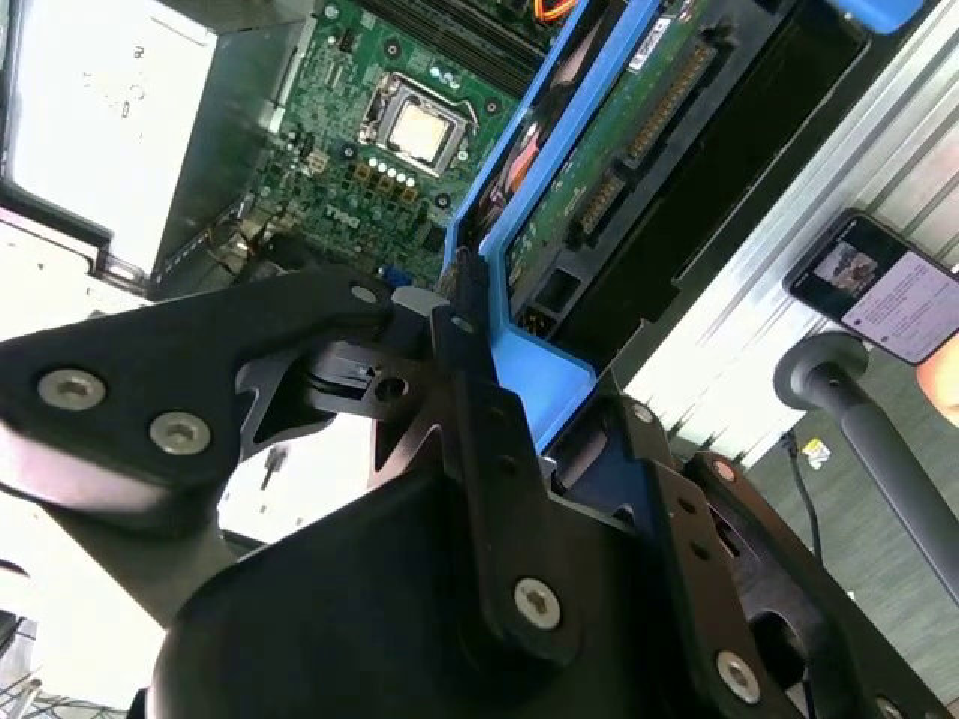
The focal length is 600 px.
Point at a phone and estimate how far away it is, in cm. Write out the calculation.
Location: (860, 276)
Edge pixels: (852, 333), (907, 245)
Apparent size = √((907 − 852)² + (333 − 245)²) = 104 px
Physical size ≈ 8.0 cm
Distance = focal length × physical size / apparent size = 600 × 8.0 / 104 = 46.2 cm
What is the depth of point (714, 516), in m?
0.110
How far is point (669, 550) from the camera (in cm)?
8.3
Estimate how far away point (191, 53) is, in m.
0.260
